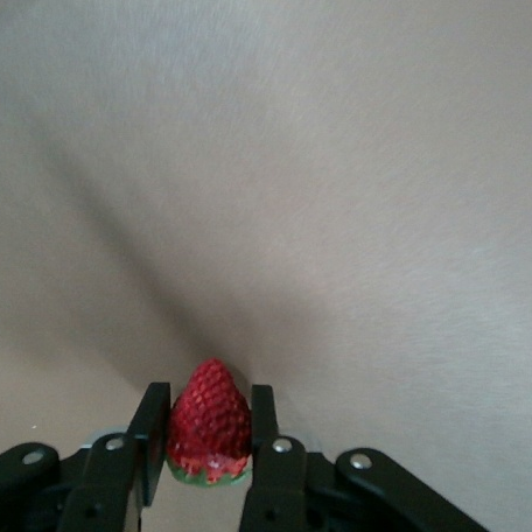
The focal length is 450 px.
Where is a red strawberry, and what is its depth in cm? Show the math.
Position in the image: (209, 418)
Edge pixels: (208, 359), (208, 484)
Apparent span = 484 - 359 = 125 px
Actual span ≈ 4.0 cm
Distance from the camera = focal length * actual span / apparent span = 450 * 4.0 / 125 = 14.4 cm
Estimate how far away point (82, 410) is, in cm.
17.6
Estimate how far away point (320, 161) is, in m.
0.153
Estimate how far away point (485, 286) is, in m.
0.153
